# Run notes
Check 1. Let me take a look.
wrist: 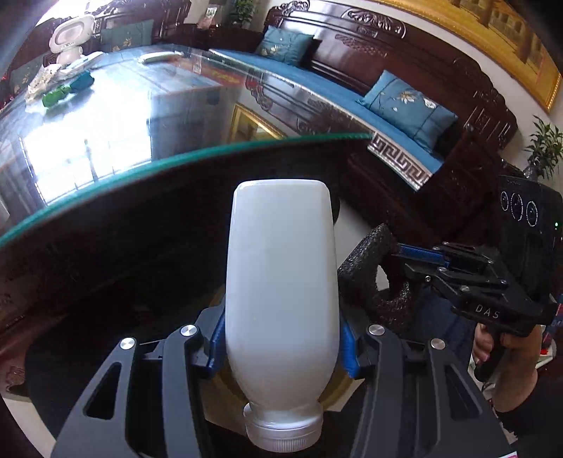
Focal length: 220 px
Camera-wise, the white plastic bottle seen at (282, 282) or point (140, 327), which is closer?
the white plastic bottle seen at (282, 282)
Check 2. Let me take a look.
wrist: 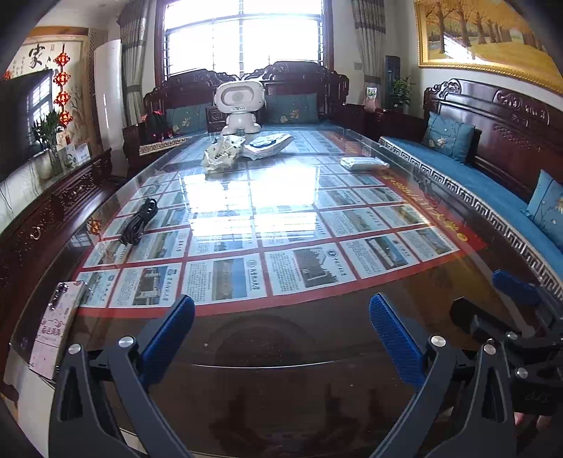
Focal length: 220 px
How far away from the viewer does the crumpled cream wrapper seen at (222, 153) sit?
53.4 cm
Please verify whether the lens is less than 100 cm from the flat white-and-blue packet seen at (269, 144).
yes
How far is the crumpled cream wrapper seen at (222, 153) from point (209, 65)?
213.5 cm
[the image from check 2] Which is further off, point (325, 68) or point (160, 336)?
point (325, 68)
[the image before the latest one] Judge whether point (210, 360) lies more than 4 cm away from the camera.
yes
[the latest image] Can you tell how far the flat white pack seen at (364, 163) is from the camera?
53.0 cm
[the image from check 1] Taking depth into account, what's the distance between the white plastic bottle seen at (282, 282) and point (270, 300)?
0.8 cm
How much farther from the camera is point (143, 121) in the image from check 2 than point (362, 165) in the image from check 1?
72.8 cm
